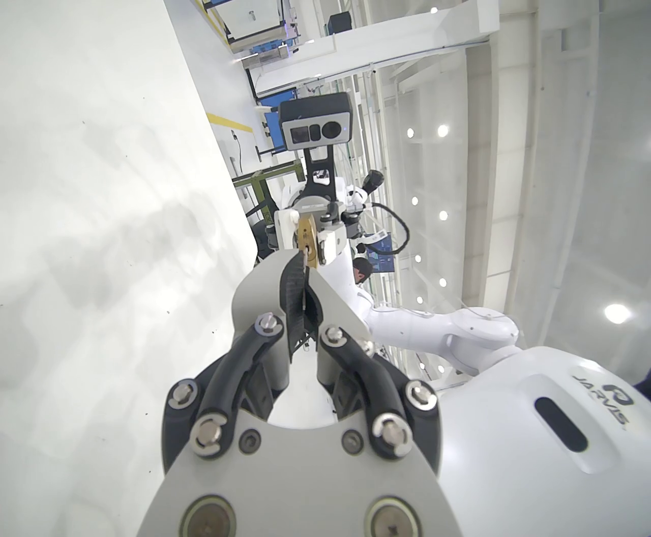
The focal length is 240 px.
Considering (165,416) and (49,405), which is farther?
(49,405)

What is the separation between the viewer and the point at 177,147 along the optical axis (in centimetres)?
36.8

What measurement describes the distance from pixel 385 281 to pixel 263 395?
6.077 metres

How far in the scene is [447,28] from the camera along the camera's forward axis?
2944mm

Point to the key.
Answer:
(311, 262)

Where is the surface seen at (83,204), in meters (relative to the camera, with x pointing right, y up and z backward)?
(-0.185, 0.055, -0.189)

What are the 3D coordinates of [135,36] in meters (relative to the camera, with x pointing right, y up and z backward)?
(-0.240, 0.326, -0.303)

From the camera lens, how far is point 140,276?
0.236m

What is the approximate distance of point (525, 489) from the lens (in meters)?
0.230

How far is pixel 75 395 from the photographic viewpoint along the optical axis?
0.148 metres

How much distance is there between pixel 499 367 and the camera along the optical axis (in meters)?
0.359

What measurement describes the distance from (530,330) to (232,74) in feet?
20.101

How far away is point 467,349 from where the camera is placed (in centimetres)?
49.0

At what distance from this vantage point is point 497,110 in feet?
9.026

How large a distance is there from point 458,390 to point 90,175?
0.529 meters

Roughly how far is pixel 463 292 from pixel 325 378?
219.26 inches

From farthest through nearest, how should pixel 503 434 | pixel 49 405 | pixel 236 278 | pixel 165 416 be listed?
pixel 236 278, pixel 503 434, pixel 49 405, pixel 165 416

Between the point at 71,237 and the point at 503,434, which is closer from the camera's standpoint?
the point at 71,237
